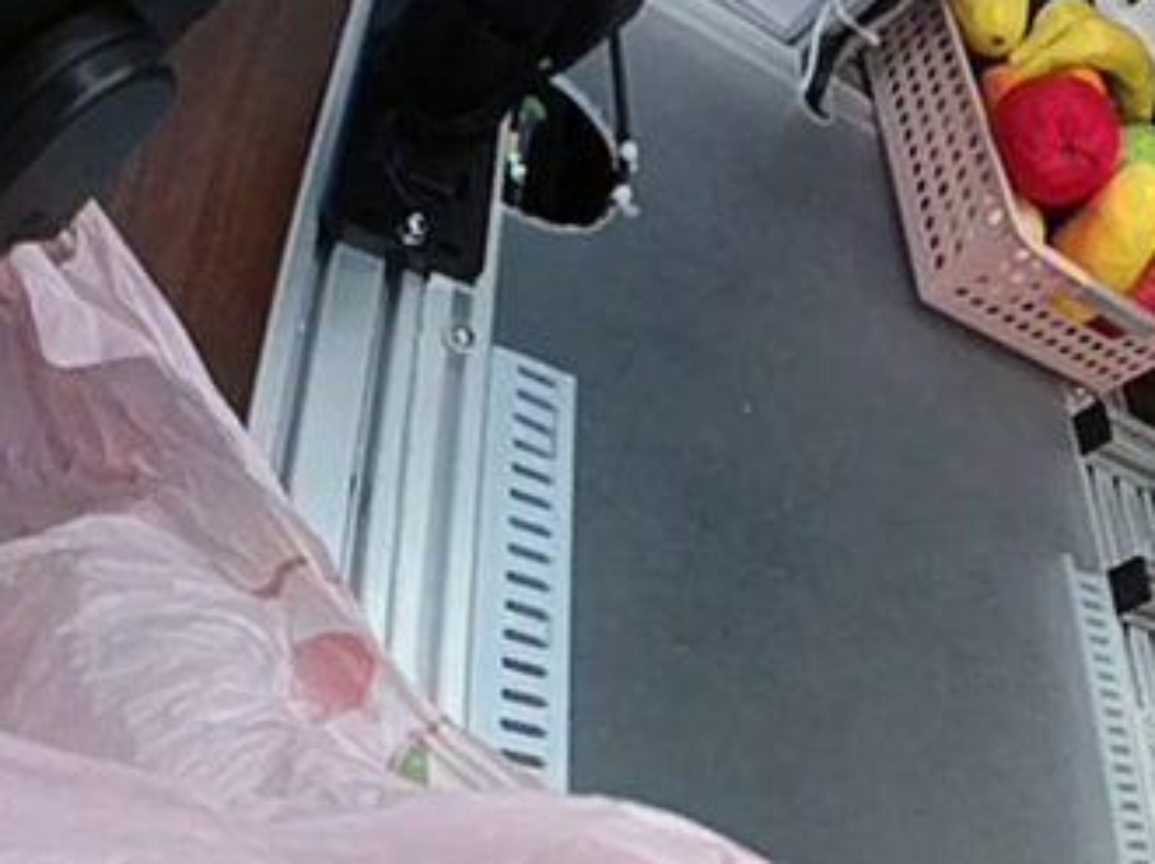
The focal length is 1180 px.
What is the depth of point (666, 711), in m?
0.414
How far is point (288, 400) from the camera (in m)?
0.381
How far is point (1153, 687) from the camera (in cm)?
63.3
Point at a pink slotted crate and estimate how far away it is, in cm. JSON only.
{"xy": [995, 281], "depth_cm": 65.2}
